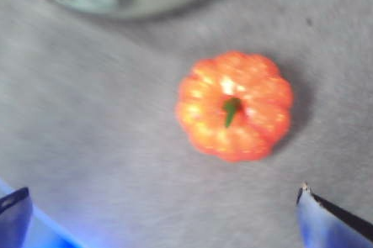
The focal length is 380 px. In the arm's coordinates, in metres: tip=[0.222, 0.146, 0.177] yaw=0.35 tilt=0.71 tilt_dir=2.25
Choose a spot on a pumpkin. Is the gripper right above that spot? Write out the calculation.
Pumpkin: pixel (233, 105)
Spot straight below the gripper: (223, 221)
Error right in the image ≈ 0.016 m
Error up in the image ≈ 0.073 m
Image right, in the arm's axes = (cos(yaw), sin(yaw)) = (cos(0.35), sin(0.35)) = (0.939, 0.343)
Image up, in the arm's axes = (-sin(yaw), cos(yaw)) = (-0.343, 0.939)
Move = error right × image right + error up × image up = 0.016 × (0.939, 0.343) + 0.073 × (-0.343, 0.939) = (-0.010, 0.074) m
Goal = tip + move = (0.222, 0.146) + (-0.010, 0.074) = (0.212, 0.220) m
Length of the move = √((-0.010)² + 0.074²) = 0.075 m
Lined up (within 0.02 m)? 0.075 ≥ 0.02, so no
